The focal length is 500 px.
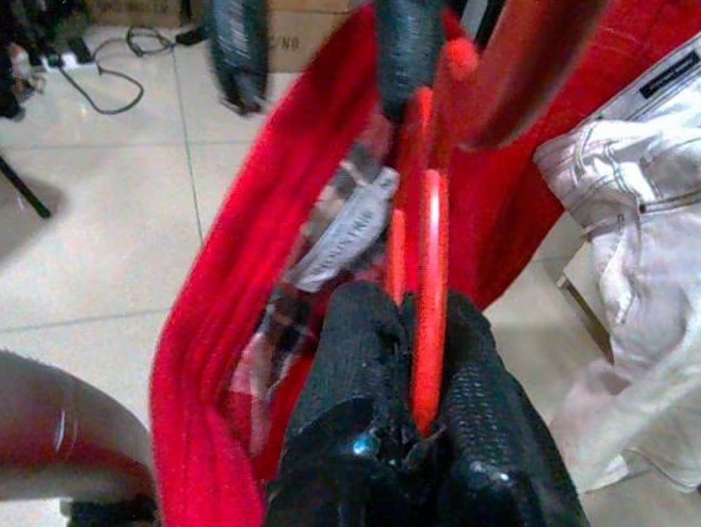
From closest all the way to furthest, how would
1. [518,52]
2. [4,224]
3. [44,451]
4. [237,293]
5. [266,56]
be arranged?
[518,52] < [266,56] < [237,293] < [44,451] < [4,224]

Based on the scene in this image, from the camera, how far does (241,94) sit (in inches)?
4.45

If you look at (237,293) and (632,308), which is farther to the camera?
(632,308)

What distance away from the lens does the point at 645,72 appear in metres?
0.486

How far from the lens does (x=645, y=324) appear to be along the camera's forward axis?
1.178 ft

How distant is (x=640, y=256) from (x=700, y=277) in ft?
0.189

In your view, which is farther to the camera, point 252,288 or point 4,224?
point 4,224

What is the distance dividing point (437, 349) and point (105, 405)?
0.414m

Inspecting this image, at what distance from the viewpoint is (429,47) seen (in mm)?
122

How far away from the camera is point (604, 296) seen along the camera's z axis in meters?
0.415

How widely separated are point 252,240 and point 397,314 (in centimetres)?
10.2

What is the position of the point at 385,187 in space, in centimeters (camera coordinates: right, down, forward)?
(1.3, -2.7, 17.4)

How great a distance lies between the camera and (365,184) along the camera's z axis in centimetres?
17.5

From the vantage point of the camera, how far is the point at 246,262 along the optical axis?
17.1cm

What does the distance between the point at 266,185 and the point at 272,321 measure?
0.165 ft

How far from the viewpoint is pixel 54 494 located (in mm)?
376

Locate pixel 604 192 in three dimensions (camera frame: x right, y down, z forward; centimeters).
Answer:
(22.0, -6.1, 42.0)

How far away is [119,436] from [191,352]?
30.4 cm

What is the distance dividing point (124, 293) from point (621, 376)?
87.0 centimetres

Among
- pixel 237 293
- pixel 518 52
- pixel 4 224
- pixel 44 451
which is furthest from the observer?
pixel 4 224

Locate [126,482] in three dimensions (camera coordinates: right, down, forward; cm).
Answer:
(-18.9, 18.4, 42.0)

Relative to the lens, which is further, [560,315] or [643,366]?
[560,315]

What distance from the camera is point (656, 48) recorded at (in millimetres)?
471
